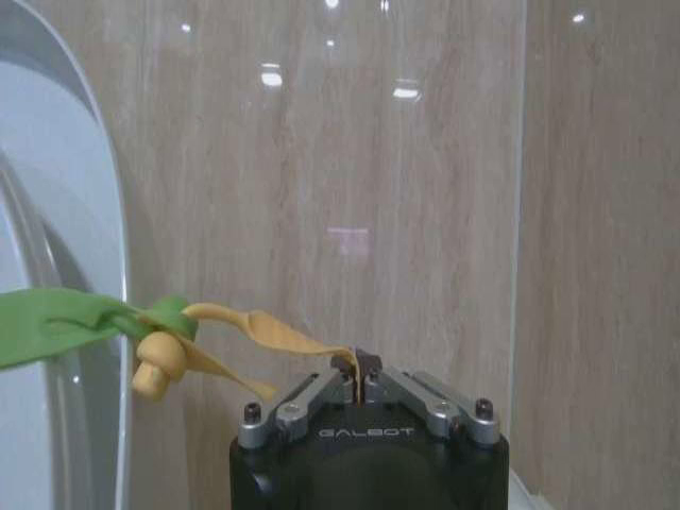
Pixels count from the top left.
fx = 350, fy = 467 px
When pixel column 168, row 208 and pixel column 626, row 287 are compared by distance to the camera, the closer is pixel column 626, row 287.
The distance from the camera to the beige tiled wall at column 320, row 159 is 17.1 inches.
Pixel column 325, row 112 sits 17.2 inches from the camera.
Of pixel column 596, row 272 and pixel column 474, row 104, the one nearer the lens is pixel column 596, row 272.
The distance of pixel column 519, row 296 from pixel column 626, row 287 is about 4.6 inches.
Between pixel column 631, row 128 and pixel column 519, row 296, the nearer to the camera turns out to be pixel column 631, row 128.
